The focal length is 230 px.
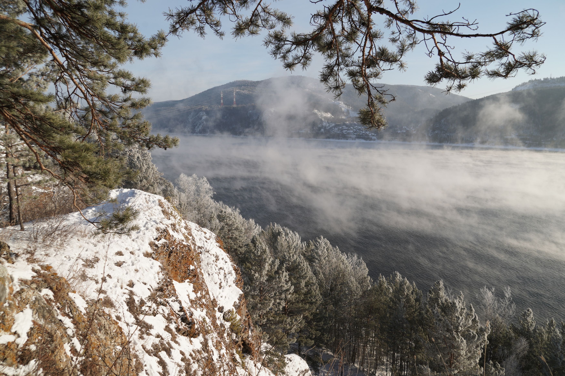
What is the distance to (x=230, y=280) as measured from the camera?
834cm

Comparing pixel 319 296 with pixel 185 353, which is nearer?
pixel 185 353

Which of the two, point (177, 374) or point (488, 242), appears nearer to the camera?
point (177, 374)

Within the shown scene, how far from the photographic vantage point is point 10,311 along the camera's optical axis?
8.50 ft

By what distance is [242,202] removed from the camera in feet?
209

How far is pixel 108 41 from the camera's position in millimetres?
3414

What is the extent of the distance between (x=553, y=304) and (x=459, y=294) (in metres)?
14.2

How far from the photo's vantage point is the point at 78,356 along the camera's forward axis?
277 centimetres

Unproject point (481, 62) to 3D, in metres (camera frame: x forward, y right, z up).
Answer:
(3.26, 2.83, 1.78)

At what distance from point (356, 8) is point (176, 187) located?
36.7m

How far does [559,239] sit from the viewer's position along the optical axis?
56.9 meters

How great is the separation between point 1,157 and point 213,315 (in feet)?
18.9

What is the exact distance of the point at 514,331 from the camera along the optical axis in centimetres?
1966

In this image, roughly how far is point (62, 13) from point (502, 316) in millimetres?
41425

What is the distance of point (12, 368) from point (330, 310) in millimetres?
22914

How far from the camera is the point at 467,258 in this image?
4641 centimetres

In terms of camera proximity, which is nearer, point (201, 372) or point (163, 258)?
point (201, 372)

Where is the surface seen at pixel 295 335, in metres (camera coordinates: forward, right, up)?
(16.97, 0.97, -10.91)

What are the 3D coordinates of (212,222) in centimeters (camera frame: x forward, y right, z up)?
(2744, -844, -414)

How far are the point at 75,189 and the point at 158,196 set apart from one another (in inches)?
209

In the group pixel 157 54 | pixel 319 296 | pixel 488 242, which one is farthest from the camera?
pixel 488 242

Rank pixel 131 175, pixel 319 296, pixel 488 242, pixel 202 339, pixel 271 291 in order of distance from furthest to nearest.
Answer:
pixel 488 242 > pixel 319 296 > pixel 271 291 > pixel 202 339 > pixel 131 175

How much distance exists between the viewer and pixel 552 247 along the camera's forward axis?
5162 centimetres
